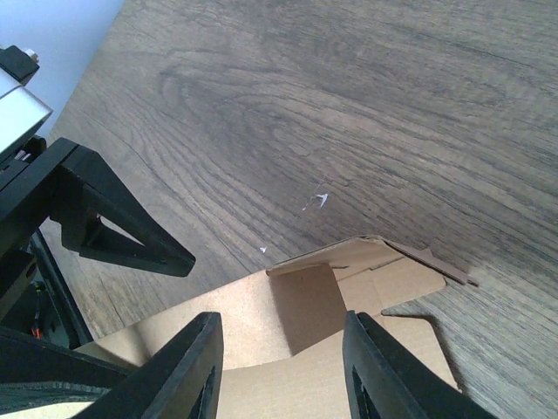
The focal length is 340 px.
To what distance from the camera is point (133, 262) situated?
0.614 feet

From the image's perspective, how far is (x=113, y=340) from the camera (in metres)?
0.155

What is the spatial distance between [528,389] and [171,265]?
19.5cm

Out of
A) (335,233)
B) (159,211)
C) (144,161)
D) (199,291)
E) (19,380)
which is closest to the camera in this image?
(19,380)

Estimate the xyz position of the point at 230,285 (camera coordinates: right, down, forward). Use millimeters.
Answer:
(-17, 28, 123)

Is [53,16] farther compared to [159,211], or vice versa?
[53,16]

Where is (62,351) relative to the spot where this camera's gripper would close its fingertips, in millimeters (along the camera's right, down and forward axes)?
(-78, 16, 25)

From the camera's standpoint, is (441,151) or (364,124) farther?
(364,124)

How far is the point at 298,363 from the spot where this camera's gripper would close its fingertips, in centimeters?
16.1

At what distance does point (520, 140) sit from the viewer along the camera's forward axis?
20.0 centimetres

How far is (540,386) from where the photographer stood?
0.169 metres

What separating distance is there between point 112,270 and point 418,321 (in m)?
0.321

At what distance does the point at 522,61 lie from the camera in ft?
0.690

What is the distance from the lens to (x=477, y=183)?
0.207 meters

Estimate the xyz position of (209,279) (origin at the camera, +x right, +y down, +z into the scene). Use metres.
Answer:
(-0.060, 0.062, 0.300)

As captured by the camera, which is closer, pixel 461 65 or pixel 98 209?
pixel 98 209

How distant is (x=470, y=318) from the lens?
7.53 inches

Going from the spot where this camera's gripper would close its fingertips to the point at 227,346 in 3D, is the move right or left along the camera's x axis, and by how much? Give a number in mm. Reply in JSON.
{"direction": "left", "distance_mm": 20}

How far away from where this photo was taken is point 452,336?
193 mm

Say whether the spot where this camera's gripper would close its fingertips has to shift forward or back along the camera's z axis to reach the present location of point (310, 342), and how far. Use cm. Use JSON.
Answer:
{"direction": "forward", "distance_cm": 2.4}

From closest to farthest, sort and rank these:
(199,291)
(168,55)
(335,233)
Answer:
(335,233), (199,291), (168,55)

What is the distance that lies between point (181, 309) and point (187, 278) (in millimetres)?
187

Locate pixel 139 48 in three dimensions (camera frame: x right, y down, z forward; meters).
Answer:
(-0.192, -0.225, 0.471)

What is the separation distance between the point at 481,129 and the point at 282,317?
0.600ft

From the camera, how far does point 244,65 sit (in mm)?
346

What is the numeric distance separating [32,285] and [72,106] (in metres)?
0.287

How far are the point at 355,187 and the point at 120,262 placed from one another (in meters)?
0.163
